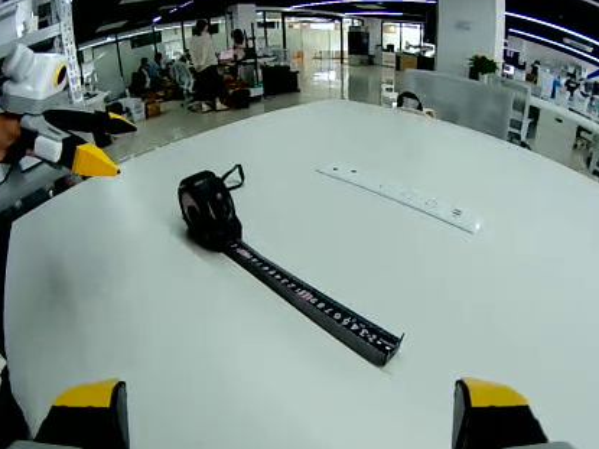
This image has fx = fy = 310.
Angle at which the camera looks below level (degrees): 34
